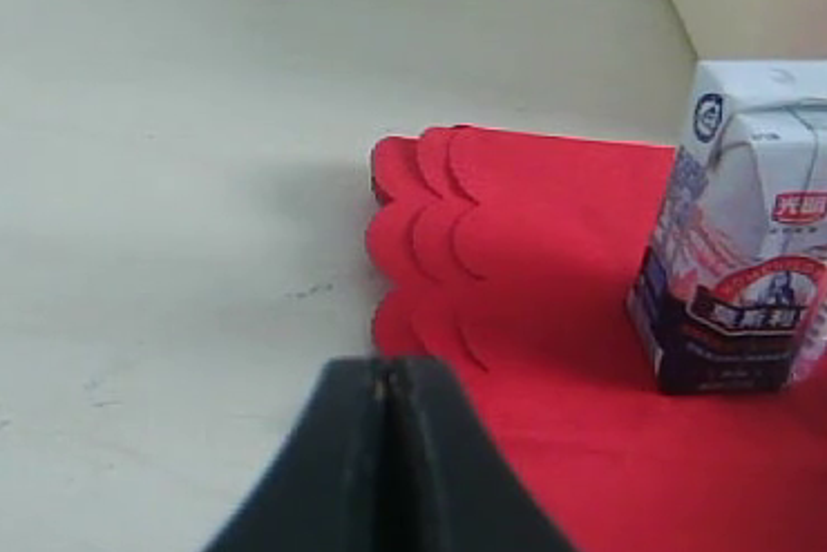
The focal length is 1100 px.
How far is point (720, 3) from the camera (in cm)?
50.9
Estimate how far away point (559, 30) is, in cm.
55.8
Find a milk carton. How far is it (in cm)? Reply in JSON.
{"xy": [787, 182], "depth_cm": 29.6}
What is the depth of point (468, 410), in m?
0.10
